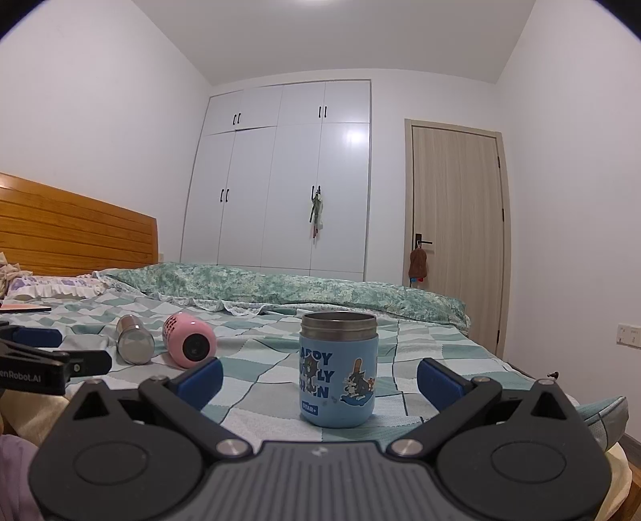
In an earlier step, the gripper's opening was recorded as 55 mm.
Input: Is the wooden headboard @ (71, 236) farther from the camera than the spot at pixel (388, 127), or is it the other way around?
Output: spot at pixel (388, 127)
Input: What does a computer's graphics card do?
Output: It processes and produces the images shown on the screen.
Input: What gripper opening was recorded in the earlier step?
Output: 55 mm
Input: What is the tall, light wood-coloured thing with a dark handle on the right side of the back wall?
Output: Door
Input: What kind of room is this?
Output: It is a bedroom with white walls.
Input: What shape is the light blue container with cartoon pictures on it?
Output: An upright cylinder
